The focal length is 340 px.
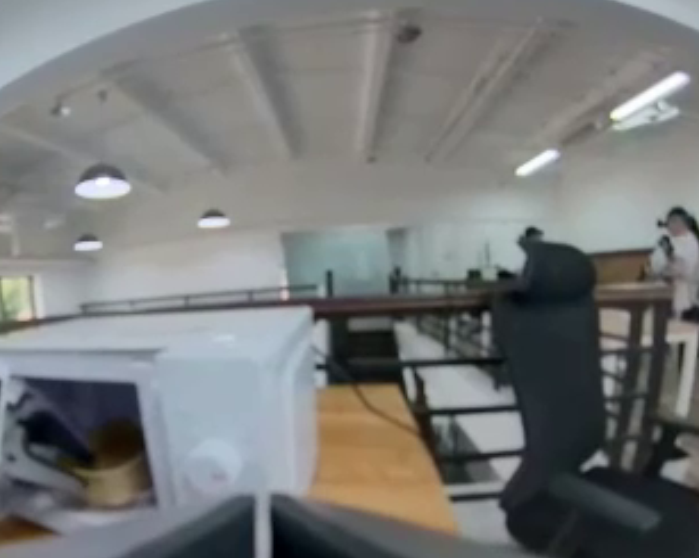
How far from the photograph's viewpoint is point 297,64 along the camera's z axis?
3653mm

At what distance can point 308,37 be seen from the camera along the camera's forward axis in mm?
3232

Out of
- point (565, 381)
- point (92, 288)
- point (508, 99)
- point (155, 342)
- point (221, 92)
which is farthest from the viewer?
point (92, 288)

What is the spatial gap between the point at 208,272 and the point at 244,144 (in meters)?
2.176

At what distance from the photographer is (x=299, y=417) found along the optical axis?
1.063ft

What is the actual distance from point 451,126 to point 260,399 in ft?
18.196

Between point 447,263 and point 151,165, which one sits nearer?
point 151,165

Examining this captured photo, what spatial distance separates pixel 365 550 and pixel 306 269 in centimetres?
600.3

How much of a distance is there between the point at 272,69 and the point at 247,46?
0.540m

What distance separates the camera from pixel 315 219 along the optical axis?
230.45 inches

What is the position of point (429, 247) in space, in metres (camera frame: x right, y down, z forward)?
(1.368, -0.553, 6.077)

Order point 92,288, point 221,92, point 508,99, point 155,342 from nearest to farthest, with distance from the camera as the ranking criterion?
point 155,342 → point 221,92 → point 508,99 → point 92,288

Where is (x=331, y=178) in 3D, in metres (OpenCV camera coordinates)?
(-0.277, -1.723, 5.935)

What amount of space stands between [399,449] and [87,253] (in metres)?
6.425

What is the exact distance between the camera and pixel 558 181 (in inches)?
230.90

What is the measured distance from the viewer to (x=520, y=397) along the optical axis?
82.2 centimetres

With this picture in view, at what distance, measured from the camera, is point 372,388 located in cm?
90.1

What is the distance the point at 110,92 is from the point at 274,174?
122.27 inches

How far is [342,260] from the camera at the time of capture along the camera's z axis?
614.8 cm

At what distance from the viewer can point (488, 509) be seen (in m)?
1.090

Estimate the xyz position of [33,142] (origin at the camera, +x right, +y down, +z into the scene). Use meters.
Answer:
(-3.631, -1.851, 2.948)

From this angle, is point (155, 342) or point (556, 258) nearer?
point (155, 342)

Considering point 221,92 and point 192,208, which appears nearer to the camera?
point 221,92
